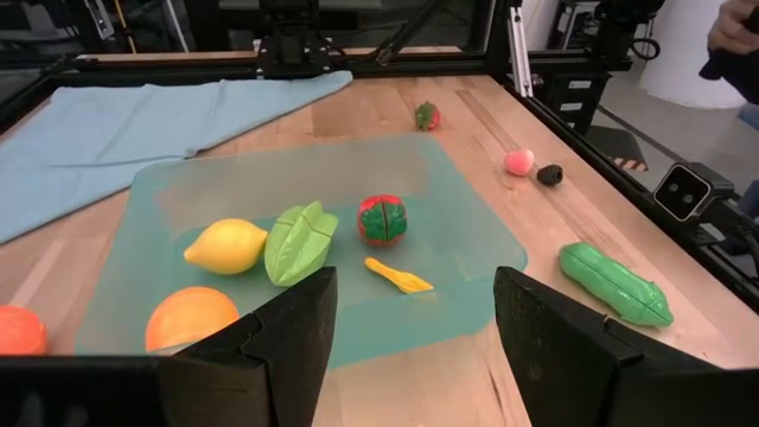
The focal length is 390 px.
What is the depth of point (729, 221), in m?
0.331
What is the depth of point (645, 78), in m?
3.023
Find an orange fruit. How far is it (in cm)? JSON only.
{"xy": [196, 312], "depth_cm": 21.9}
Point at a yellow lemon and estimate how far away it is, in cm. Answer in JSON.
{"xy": [225, 249], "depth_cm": 28.7}
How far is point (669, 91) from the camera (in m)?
2.898
